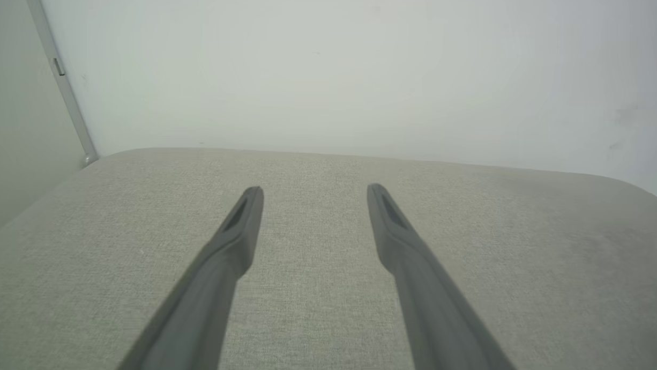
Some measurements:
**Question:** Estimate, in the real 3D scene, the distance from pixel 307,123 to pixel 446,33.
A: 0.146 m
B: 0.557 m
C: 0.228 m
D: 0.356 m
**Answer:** D: 0.356 m

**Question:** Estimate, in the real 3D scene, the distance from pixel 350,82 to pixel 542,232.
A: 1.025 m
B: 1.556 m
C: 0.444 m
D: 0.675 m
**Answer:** C: 0.444 m

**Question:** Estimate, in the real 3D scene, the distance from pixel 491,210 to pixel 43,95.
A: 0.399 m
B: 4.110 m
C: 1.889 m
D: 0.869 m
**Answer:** D: 0.869 m

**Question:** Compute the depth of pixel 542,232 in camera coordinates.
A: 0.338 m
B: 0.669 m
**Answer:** A: 0.338 m

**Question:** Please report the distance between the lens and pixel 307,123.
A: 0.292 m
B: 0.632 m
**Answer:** B: 0.632 m

